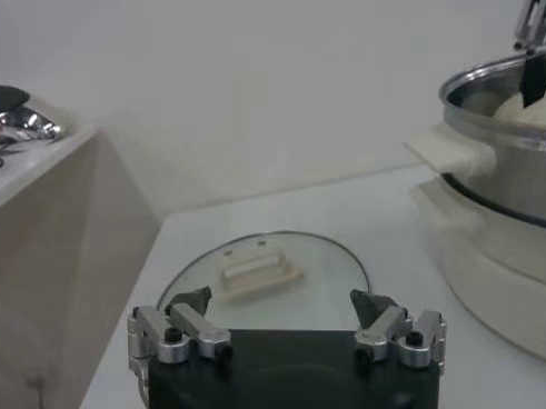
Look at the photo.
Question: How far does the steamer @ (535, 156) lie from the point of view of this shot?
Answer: 24.8 cm

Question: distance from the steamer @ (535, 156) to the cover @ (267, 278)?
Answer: 30.5 cm

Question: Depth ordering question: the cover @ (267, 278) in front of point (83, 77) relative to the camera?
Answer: yes

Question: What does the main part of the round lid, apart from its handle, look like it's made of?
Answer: Clear glass

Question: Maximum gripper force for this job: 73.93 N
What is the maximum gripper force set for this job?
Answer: 73.93 N

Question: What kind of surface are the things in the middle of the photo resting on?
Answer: They are on a plain white tabletop against a pale wall.

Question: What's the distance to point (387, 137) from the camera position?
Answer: 67.3 cm

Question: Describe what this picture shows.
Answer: A gripper's two fingers point toward a round clear lid with a cream handle, with a stacked pot or steamer on the right and some shiny items on a ledge at the left.

